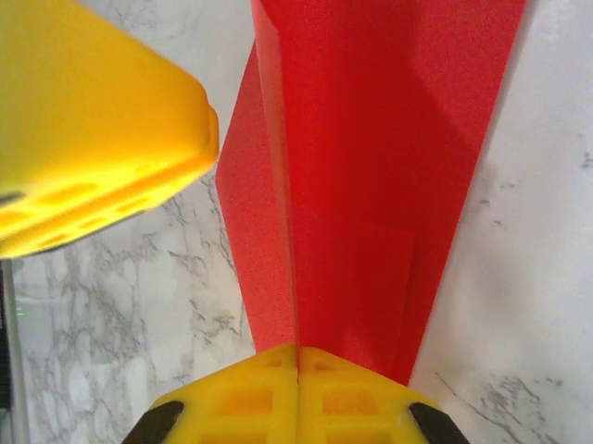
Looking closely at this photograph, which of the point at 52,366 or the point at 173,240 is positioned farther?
the point at 52,366

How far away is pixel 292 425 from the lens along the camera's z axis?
0.188 feet

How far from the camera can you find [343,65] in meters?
0.105

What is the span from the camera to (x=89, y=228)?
92 mm

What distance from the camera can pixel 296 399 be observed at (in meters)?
0.065

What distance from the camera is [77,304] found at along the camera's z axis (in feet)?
0.735

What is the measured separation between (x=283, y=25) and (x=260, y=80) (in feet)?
0.065

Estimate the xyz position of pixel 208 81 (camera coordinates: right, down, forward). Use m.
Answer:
(-0.039, -0.064, 0.162)

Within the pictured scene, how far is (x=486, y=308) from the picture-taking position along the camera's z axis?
0.251 ft

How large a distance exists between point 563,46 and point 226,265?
114 mm

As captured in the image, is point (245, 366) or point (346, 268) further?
point (346, 268)

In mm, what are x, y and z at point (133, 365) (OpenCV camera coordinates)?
(-76, 66, 169)

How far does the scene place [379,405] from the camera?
65 mm

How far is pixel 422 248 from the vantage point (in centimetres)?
8.6

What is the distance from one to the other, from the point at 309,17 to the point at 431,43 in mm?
46

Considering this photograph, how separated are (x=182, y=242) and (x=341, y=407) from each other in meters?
0.107

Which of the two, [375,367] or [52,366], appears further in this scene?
[52,366]

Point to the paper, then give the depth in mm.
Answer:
(371,139), 96 mm
